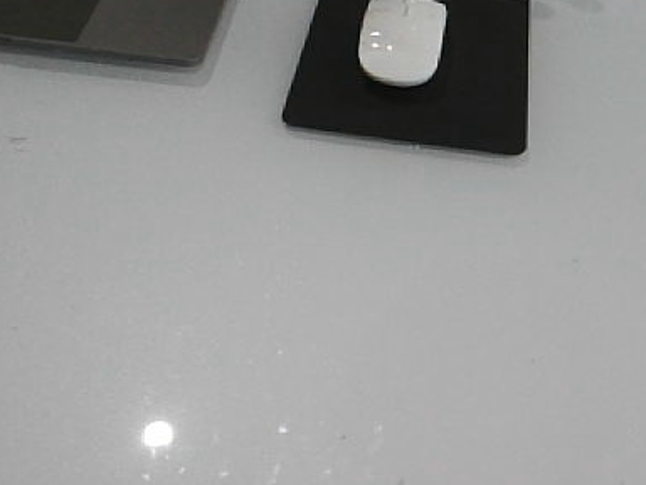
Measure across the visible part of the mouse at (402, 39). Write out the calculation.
True size ≈ 5.6 cm
Endpoints: (361, 33), (441, 46)
Size in pixels = √((441 - 361)² + (46 - 33)²) = 81 px
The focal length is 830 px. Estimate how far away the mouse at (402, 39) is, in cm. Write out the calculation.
Distance = focal length × true size / size in pixels = 830 × 5.6 / 81 = 57.4 cm
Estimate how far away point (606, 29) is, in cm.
65.4
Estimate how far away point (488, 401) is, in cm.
42.5
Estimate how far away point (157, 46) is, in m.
0.569
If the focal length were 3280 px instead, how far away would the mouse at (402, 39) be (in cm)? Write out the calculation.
Distance = focal length × true size / size in pixels = 3280 × 5.6 / 81 = 226.8 cm
